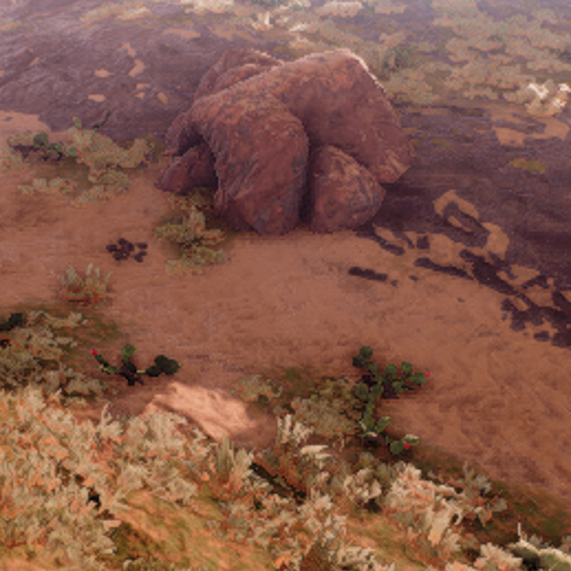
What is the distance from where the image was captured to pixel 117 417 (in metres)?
5.56

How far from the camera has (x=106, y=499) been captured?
457 centimetres

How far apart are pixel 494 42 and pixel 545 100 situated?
443 cm

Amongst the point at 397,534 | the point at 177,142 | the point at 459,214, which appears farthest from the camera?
the point at 177,142

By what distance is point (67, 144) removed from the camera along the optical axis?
13.9m

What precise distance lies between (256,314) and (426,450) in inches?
120

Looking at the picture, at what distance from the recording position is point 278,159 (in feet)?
37.4

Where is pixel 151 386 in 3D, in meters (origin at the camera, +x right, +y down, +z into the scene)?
(-1.31, 0.99, 6.66)

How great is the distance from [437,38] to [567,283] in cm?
1053

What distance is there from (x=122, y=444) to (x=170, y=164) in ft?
26.9

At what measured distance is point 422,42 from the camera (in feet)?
60.1

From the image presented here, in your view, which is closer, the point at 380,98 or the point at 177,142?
the point at 380,98

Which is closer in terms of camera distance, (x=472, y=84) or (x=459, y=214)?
(x=459, y=214)

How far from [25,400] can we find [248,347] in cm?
316

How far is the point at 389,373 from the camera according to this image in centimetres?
774

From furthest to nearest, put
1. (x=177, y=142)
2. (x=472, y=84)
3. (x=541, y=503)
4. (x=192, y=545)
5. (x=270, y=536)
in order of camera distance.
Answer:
(x=472, y=84) → (x=177, y=142) → (x=541, y=503) → (x=270, y=536) → (x=192, y=545)

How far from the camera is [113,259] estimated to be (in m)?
9.85

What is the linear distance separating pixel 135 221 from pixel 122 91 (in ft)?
18.5

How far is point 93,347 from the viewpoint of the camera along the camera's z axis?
7.19 m

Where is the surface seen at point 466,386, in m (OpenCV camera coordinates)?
(2.05, 1.20, 8.19)

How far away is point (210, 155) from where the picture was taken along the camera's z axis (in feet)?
41.0

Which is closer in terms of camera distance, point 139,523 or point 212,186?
point 139,523

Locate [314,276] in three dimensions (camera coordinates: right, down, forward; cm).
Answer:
(37, -9, 1015)
